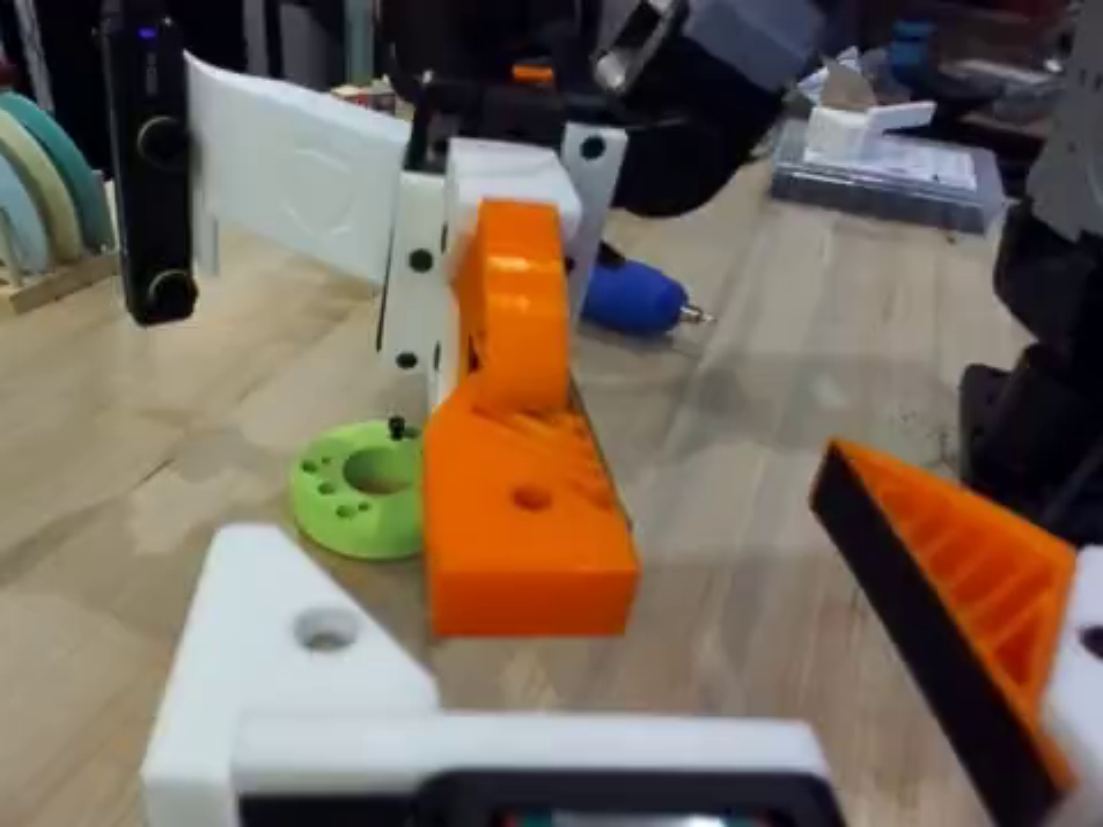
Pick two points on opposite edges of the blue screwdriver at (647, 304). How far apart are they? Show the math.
Physical size: about 4.3 cm
Opposite edges: (633, 334), (662, 274)
Size in pixels = sqrt((662 - 633)^2 + (334 - 274)^2) = 67 px
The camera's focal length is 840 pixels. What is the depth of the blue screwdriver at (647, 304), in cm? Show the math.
Distance = focal length * physical size / size in pixels = 840 * 4.3 / 67 = 53.9 cm
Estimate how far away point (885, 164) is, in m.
0.774
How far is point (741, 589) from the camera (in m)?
0.388
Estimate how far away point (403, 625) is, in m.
0.361
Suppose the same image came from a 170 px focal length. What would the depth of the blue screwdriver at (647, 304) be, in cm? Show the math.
Distance = focal length * physical size / size in pixels = 170 * 4.3 / 67 = 10.9 cm
